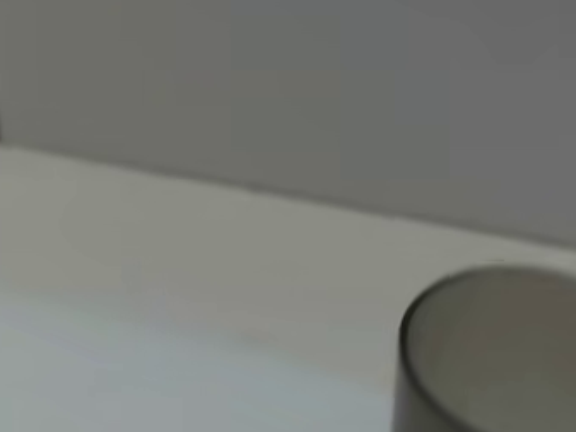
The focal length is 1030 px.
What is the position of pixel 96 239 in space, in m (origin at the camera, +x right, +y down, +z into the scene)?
(-0.092, 0.012, 0.493)

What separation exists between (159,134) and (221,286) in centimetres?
11.5

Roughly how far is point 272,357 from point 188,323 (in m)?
0.04

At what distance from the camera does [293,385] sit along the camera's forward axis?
16.18 inches

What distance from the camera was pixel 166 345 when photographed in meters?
0.43

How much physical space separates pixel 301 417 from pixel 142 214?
0.16 metres

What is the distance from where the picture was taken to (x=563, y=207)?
49.1 cm

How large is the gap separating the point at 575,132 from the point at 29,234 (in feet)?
0.85

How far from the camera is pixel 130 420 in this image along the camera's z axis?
0.39 meters

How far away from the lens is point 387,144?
1.654ft

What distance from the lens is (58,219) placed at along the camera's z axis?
0.51m

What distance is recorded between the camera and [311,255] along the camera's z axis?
19.35 inches

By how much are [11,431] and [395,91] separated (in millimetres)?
233

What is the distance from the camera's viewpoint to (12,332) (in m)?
0.43

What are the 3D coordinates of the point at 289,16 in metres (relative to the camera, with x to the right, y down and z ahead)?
(0.001, -0.095, 0.487)

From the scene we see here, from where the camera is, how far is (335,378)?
417 millimetres

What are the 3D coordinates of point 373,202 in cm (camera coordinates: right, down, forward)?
(4.3, -0.7, 52.2)

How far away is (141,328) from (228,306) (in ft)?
0.13
